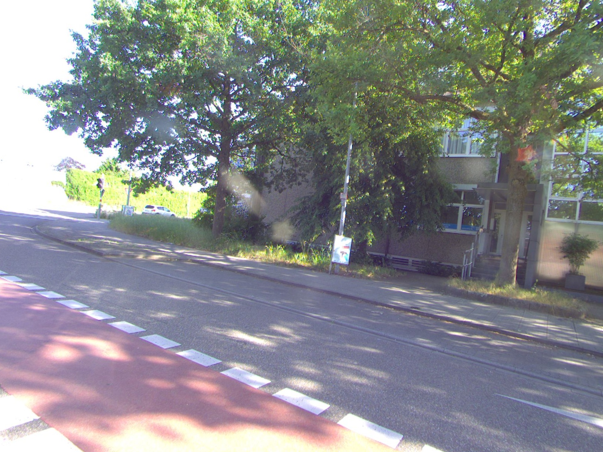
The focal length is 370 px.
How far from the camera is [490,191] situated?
49.0ft

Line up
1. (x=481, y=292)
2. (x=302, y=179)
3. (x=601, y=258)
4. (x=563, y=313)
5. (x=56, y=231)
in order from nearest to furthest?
(x=563, y=313) < (x=481, y=292) < (x=601, y=258) < (x=56, y=231) < (x=302, y=179)

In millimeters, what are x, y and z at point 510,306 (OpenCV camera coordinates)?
(5356, 1978, 9151)

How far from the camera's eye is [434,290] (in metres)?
10.8

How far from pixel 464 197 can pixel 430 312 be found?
12.3m

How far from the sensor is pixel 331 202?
570 inches

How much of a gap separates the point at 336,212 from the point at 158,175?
33.5ft

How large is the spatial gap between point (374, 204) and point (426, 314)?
6.66 meters

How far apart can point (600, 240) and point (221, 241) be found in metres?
16.0

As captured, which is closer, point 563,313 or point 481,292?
point 563,313

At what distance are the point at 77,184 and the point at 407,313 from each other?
67459mm

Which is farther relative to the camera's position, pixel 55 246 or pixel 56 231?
pixel 56 231

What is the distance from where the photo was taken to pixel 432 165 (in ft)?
46.9

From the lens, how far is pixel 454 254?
18.4 meters

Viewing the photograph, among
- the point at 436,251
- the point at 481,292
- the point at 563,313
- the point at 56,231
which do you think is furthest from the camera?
the point at 436,251

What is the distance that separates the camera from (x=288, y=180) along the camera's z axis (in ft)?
73.2

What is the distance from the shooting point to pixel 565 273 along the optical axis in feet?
50.8

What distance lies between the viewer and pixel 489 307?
9.05m

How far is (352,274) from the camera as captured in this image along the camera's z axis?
1207cm

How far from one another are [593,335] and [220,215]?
13.8 m

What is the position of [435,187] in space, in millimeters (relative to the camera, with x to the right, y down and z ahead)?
(5316, -1490, 14465)

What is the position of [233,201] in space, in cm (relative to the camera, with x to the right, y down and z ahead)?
(-359, -126, 2010)

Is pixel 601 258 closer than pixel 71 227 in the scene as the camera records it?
Yes
